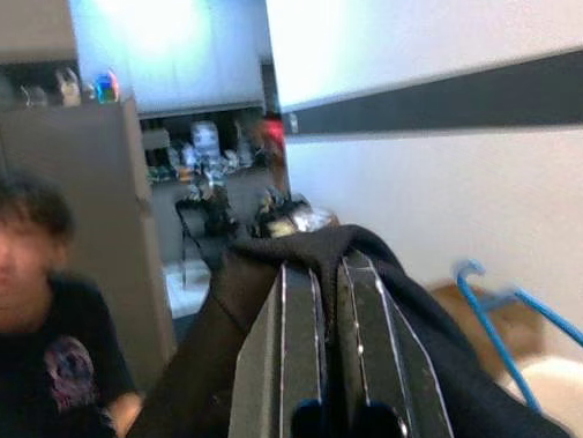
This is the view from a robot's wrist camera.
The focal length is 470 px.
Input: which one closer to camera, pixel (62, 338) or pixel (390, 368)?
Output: pixel (390, 368)
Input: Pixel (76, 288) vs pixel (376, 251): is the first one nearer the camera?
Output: No.
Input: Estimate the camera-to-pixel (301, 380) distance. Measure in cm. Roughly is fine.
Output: 7
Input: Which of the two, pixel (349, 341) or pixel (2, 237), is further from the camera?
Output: pixel (2, 237)
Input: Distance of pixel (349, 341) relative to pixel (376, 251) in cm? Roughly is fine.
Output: 5
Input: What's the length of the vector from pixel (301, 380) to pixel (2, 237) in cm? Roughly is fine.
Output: 74
